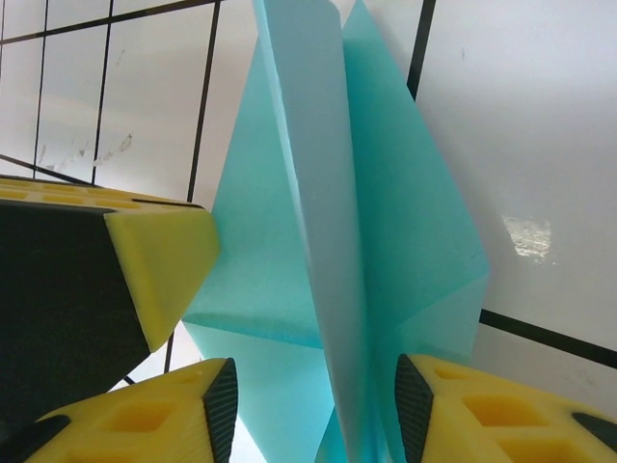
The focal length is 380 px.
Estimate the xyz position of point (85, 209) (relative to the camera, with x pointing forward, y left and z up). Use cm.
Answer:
(7.9, 4.7, 0.5)

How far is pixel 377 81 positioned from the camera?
0.381 feet

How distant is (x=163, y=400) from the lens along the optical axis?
0.228 ft

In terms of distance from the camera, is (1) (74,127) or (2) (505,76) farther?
(1) (74,127)

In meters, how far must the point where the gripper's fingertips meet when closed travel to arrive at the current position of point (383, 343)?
0.030

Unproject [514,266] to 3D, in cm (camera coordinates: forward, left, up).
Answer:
(9.9, -5.4, -0.8)

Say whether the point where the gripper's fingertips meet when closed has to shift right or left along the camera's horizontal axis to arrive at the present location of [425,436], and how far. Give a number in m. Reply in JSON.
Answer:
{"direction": "right", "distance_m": 0.021}

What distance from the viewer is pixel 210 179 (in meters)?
0.171

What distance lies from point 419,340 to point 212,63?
14.5 cm

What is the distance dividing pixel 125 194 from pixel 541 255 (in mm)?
120

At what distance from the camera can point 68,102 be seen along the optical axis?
0.851 ft

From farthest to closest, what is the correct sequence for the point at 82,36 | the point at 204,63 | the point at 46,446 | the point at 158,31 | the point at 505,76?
the point at 82,36 > the point at 158,31 > the point at 204,63 > the point at 505,76 > the point at 46,446

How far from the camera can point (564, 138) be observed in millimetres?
93

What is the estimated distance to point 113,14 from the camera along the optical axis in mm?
222

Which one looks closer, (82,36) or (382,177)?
(382,177)

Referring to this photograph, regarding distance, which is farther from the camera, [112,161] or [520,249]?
[112,161]

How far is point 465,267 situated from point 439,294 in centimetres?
1.0

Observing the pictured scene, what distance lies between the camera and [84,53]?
24.5 cm

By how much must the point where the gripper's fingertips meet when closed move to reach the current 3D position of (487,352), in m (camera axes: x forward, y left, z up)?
(0.010, -0.047, 0.002)

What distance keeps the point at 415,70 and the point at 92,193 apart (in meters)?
0.102

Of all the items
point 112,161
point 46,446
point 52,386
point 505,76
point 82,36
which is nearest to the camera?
point 46,446

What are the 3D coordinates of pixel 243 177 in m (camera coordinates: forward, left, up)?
(0.126, 0.021, 0.019)

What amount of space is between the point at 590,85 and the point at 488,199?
34 millimetres

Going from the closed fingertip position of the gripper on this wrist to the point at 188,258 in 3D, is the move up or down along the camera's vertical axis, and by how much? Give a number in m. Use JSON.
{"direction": "up", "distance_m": 0.028}

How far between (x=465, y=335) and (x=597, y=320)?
30mm

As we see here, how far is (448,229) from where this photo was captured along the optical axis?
10.5cm

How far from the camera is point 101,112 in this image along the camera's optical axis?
9.13 inches
